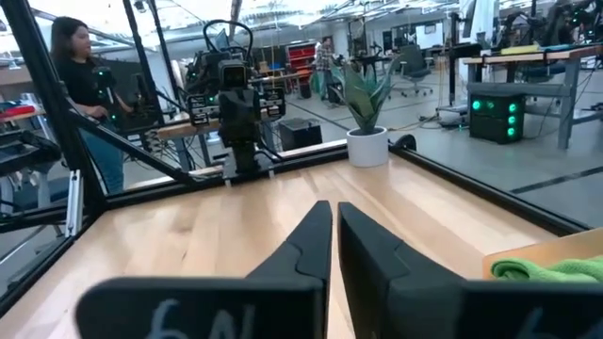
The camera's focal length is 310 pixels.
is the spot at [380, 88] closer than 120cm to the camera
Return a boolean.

true

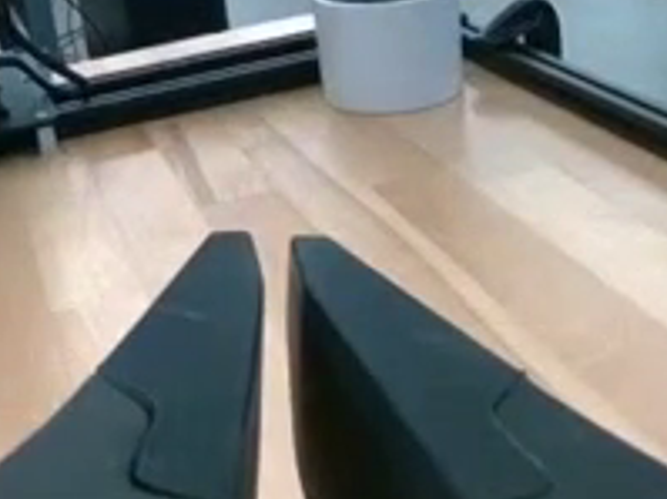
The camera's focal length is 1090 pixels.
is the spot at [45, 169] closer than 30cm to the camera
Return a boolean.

false

